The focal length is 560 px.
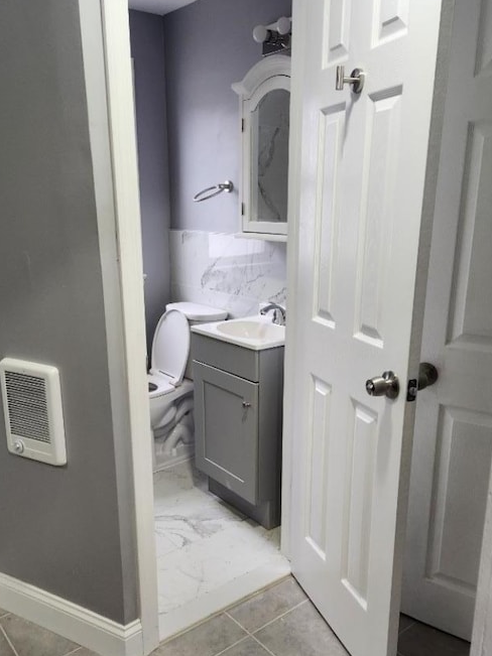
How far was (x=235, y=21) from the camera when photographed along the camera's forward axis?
2.68 metres

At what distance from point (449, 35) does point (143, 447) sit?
1.21m

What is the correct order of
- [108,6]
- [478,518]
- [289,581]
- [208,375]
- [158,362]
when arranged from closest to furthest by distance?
[108,6] < [478,518] < [289,581] < [208,375] < [158,362]

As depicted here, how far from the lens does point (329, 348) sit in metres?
1.63

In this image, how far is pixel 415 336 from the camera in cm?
126

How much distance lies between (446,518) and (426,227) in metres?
0.92

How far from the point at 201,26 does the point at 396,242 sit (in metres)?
2.14

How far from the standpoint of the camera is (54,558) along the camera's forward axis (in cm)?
168

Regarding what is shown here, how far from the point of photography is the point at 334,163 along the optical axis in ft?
5.06

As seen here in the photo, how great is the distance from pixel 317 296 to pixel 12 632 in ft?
4.72

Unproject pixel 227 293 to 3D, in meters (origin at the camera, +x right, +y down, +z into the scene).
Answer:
(-0.10, -0.18, 2.94)

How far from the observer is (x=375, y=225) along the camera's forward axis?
1.37 metres

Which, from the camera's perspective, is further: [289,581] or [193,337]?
[193,337]

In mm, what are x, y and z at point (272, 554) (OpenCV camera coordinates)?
(104, 883, 2125)

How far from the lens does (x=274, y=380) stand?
2193 mm

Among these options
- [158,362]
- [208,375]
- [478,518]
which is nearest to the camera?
[478,518]

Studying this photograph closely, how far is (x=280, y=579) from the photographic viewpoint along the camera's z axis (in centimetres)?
198

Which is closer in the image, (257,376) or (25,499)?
(25,499)

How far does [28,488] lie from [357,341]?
108 cm

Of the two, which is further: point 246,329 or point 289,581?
point 246,329

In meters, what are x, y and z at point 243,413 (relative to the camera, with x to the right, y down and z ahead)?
(-0.01, 0.35, 2.25)

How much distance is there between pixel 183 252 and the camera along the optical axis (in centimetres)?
324

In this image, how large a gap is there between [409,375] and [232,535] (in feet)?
4.37
